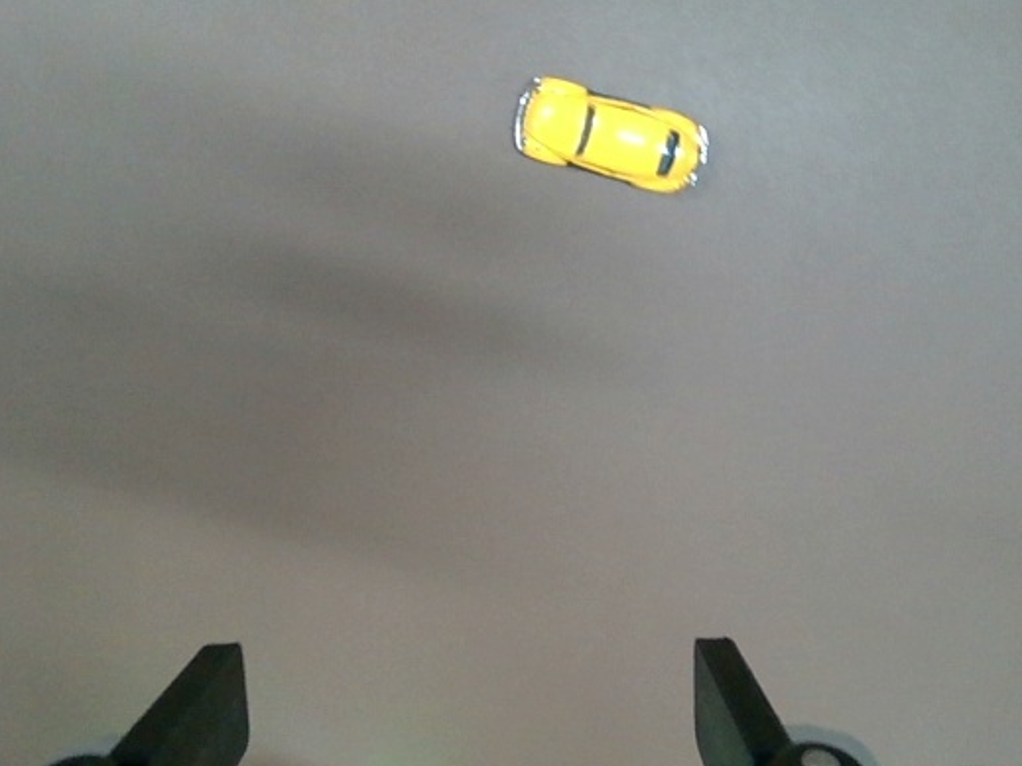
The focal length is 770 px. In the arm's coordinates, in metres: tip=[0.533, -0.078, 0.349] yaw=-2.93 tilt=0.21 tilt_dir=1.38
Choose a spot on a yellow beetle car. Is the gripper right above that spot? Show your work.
Yellow beetle car: pixel (568, 125)
Going straight down, the gripper lands at: (545, 302)
Error right in the image ≈ 0.015 m
Error up in the image ≈ 0.109 m
Image right, in the arm's axes = (cos(yaw), sin(yaw)) = (cos(-2.93), sin(-2.93)) = (-0.978, -0.210)
Image up, in the arm's axes = (-sin(yaw), cos(yaw)) = (0.210, -0.978)
Move = error right * image right + error up * image up = 0.015 * (-0.978, -0.210) + 0.109 * (0.210, -0.978) = (0.008, -0.110) m
New position = tip + move = (0.533, -0.078) + (0.008, -0.110) = (0.541, -0.188) m
Length of the move = sqrt(0.008^2 + (-0.110)^2) = 0.110 m
Lined up (within 0.02 m)? 0.110 >= 0.02, so no
